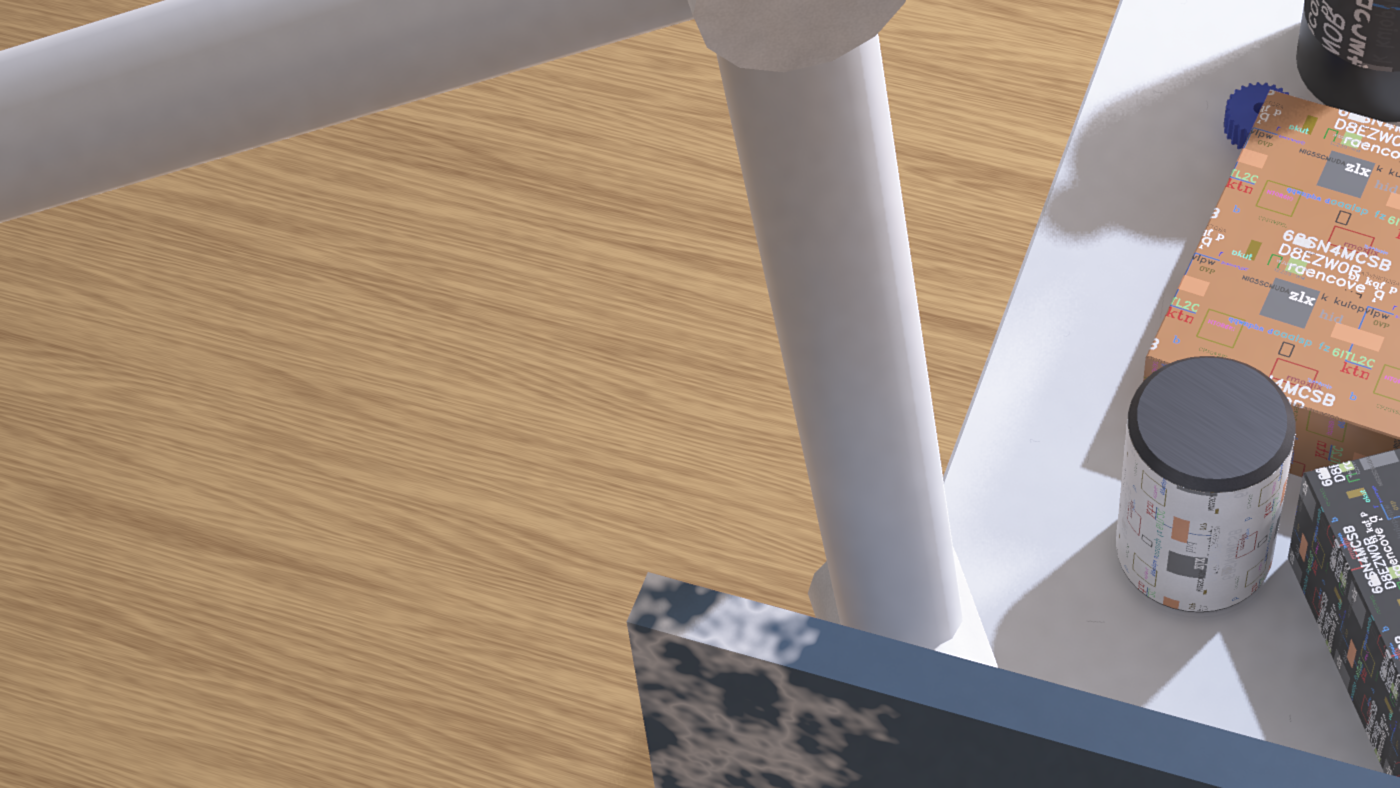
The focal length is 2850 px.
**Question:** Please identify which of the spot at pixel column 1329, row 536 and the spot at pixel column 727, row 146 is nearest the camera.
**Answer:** spot at pixel column 1329, row 536

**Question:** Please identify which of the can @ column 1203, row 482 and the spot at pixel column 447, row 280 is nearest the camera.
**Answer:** can @ column 1203, row 482

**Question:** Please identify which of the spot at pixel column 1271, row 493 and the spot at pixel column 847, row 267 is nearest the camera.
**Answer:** spot at pixel column 847, row 267

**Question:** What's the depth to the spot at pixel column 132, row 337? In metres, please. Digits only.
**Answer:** 2.30

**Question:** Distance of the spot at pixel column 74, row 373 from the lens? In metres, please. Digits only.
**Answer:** 2.28

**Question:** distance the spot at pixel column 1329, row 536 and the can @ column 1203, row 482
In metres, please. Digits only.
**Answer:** 0.07

